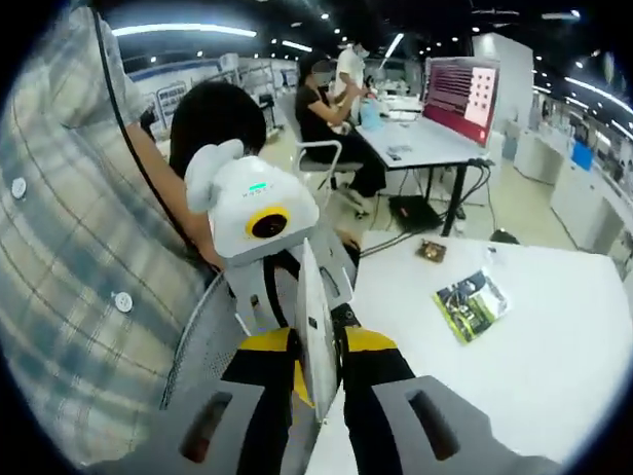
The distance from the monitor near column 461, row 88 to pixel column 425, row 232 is 121 centimeters.
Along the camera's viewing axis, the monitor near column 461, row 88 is 36 centimeters out.
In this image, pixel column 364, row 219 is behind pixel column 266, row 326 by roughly 151 centimeters.
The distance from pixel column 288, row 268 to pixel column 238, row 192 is 8 centimeters.
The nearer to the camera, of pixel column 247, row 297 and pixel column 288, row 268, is pixel column 247, row 297.
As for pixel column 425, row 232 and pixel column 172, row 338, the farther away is pixel column 425, row 232.
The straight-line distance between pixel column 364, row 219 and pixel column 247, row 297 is 157 centimeters.
